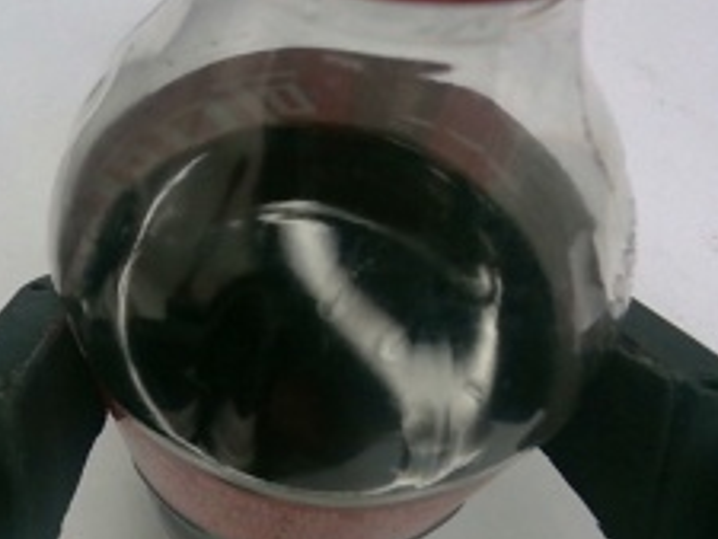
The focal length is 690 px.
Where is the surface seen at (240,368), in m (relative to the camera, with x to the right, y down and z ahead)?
(-0.012, 0.010, 0.069)

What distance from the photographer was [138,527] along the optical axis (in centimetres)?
16.6

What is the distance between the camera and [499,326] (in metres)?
0.074

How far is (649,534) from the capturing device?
0.078 metres

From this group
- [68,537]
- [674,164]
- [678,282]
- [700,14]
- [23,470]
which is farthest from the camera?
[700,14]

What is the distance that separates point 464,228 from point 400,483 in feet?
0.088

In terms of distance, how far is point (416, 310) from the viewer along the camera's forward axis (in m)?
0.072

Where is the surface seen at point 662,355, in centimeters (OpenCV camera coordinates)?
(3.1, 0.9, 7.8)

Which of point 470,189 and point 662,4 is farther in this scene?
point 662,4

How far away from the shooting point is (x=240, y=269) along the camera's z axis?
0.069m

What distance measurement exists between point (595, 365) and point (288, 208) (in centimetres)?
3.9

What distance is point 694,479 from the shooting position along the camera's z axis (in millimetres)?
73

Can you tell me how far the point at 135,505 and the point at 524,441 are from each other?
4.90 inches

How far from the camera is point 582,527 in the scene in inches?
7.07

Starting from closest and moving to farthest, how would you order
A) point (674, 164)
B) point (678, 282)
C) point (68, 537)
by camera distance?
1. point (68, 537)
2. point (678, 282)
3. point (674, 164)

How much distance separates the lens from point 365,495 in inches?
2.78

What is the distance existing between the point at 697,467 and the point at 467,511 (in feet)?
0.371

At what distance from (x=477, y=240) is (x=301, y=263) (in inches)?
0.71

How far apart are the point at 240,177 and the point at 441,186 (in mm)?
20

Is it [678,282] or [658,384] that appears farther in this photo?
[678,282]

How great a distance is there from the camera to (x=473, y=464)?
74 millimetres

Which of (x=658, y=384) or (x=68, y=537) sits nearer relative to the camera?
(x=658, y=384)

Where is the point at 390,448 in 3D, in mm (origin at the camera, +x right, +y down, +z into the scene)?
(3, 18, 71)
